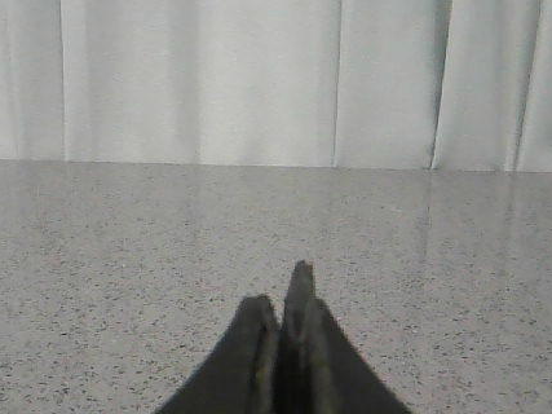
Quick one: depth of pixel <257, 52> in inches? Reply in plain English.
It's about 28.1 inches away.
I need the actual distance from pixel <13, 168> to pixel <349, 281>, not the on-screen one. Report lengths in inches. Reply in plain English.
Around 18.1 inches, point to point.
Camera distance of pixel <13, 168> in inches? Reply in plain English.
28.5 inches from the camera.
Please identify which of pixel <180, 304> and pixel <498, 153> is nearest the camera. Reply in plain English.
That's pixel <180, 304>.
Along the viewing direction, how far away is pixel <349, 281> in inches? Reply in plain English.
I'd estimate 17.2 inches.
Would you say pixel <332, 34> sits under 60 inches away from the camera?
Yes.
